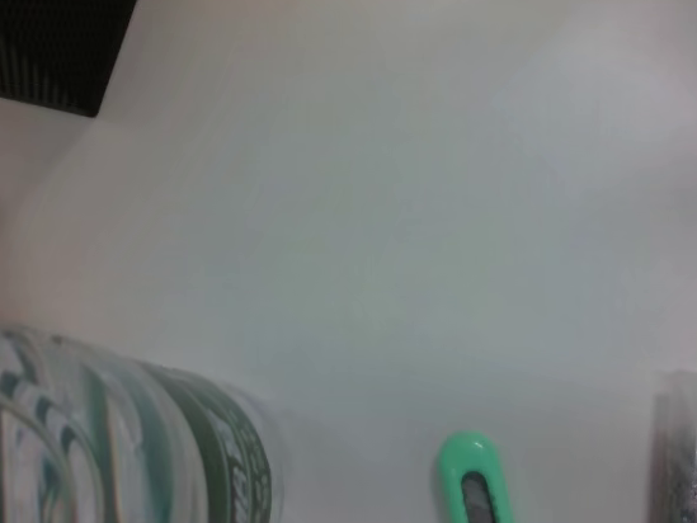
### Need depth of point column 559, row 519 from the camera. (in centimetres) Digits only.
20.2

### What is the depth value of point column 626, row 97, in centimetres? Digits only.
22.6

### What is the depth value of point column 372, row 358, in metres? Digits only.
0.217

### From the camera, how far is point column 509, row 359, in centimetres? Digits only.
21.3

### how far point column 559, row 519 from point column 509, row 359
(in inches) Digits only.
1.6

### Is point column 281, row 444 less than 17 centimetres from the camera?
No.

